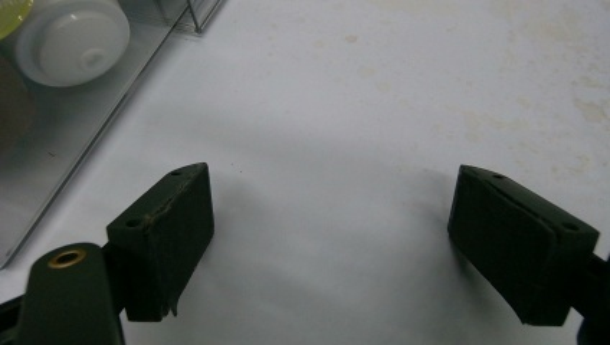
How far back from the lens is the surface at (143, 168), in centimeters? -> 11.3 cm
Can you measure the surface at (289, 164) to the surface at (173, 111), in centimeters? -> 5.3 cm
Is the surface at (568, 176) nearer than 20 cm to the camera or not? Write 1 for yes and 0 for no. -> 1
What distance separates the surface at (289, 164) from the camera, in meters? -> 0.114 m
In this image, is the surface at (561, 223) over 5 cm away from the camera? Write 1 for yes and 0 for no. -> 1
